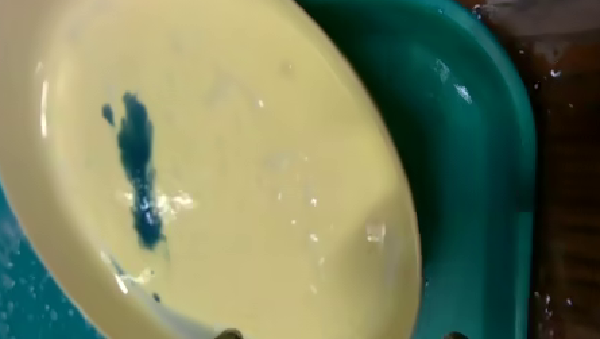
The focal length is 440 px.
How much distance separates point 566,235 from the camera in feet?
0.399

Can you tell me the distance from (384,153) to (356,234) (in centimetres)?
3.0

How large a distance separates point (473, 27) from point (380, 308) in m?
0.090

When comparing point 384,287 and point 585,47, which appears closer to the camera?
point 585,47

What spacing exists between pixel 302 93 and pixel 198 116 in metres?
0.042

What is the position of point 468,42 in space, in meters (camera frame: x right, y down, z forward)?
(0.044, -0.033, 0.113)

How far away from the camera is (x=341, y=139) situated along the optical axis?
13.4 centimetres

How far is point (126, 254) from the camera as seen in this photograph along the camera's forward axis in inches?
8.24

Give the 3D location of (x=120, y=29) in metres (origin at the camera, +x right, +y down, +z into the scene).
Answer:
(-0.061, -0.048, 0.159)

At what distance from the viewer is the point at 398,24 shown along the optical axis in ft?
0.406

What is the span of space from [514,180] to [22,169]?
7.73 inches

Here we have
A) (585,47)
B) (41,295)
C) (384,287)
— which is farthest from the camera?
(41,295)

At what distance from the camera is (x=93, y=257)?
8.53 inches

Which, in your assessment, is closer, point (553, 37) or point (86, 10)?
point (553, 37)

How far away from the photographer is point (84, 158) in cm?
19.4

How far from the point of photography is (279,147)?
14.5 centimetres

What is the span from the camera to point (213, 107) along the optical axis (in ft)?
0.498

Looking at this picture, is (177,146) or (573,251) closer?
(573,251)

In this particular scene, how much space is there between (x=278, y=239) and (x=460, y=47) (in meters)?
0.088

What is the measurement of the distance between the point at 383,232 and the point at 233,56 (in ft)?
0.237

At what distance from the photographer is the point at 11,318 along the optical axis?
0.304 meters

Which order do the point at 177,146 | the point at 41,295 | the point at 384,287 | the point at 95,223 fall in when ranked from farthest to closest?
the point at 41,295 > the point at 95,223 > the point at 177,146 > the point at 384,287

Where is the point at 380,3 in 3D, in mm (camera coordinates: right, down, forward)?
(22, -45, 120)
